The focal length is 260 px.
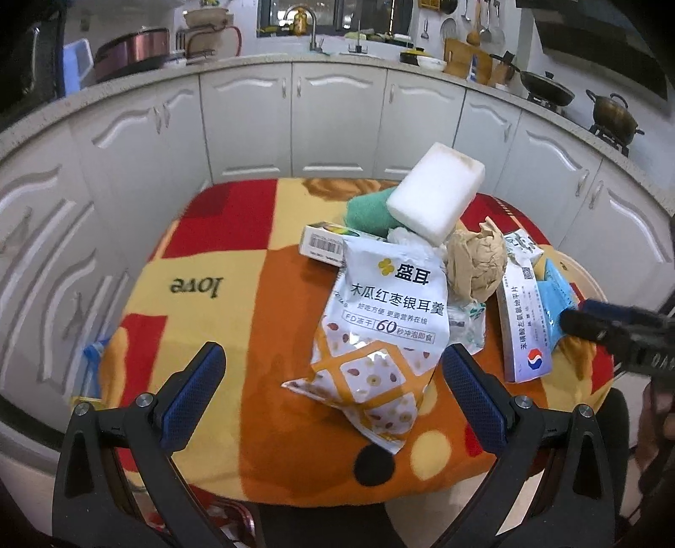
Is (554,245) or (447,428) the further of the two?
(554,245)

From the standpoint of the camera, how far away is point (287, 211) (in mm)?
318

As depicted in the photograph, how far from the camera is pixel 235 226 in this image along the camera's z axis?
0.962ft

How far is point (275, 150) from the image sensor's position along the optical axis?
4.107ft

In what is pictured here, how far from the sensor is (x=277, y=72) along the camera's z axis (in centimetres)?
93.1

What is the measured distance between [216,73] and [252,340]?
1335 millimetres

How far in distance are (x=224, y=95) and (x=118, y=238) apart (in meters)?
0.91

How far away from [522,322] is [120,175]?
2.849 ft

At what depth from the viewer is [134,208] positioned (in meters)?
0.59

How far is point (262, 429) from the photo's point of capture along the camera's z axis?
0.14 m

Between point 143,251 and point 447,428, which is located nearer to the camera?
point 447,428

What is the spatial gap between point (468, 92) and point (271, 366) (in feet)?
5.05

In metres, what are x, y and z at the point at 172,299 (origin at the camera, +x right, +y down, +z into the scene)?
(-0.152, 0.021, 0.212)

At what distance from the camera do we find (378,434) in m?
0.14

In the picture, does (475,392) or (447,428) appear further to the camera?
(447,428)

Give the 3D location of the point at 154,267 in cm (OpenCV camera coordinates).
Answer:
(-19.8, -1.0, 23.9)

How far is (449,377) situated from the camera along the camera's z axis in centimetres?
10.0
